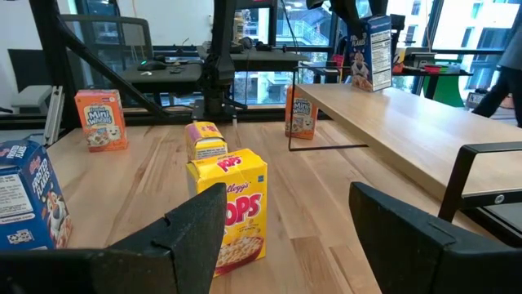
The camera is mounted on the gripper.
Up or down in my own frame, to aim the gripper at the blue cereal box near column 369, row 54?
up
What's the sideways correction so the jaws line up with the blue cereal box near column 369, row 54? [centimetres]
16.4 to the right
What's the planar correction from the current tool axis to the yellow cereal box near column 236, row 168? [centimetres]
3.9 to the left, then 5.2 down
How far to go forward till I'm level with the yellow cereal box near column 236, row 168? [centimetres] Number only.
13.4
